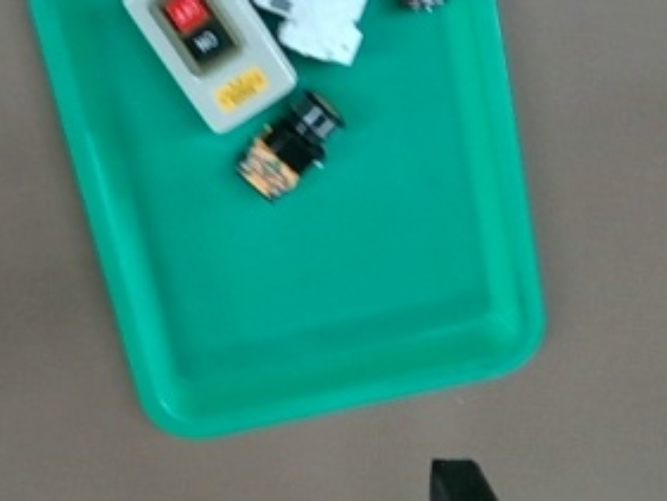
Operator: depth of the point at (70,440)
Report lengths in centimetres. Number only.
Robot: 63.3
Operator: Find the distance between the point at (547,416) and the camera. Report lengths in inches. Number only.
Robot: 26.5
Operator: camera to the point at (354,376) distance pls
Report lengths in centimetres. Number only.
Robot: 62.4
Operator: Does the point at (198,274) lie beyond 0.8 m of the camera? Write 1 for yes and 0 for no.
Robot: 0
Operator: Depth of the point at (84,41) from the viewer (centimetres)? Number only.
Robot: 52.6
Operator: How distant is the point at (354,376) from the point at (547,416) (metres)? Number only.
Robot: 0.144
